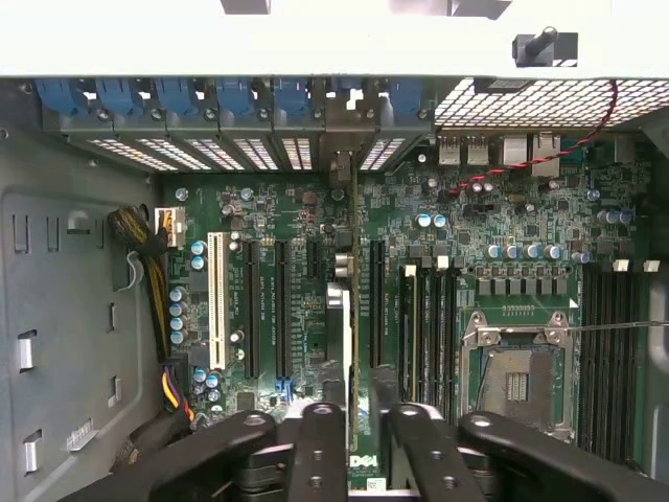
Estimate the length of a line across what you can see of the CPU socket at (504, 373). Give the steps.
Actual size ≈ 7.8 cm
Edge pixels: (459, 372), (572, 375)
Apparent size = sqrt((572 - 459)^2 + (375 - 372)^2) = 113 px
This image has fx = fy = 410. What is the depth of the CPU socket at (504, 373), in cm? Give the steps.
Distance = focal length * actual size / apparent size = 410 * 7.8 / 113 = 28.3 cm
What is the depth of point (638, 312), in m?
0.277
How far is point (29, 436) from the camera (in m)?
0.150
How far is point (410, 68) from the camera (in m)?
0.117
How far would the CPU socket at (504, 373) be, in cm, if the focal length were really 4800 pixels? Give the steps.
Distance = focal length * actual size / apparent size = 4800 * 7.8 / 113 = 331.3 cm
